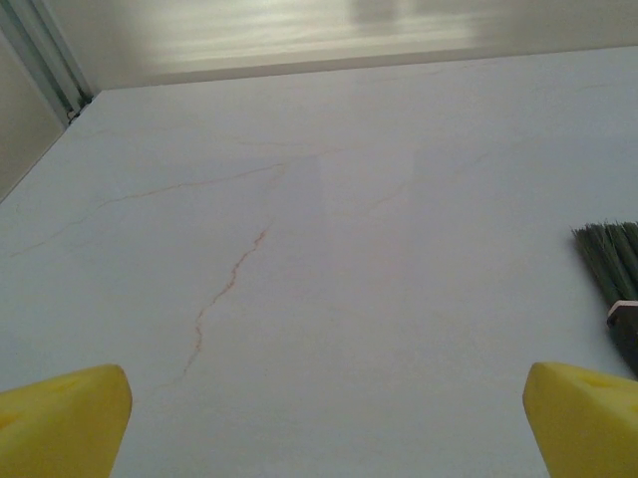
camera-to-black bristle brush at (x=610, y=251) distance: 19.7 cm
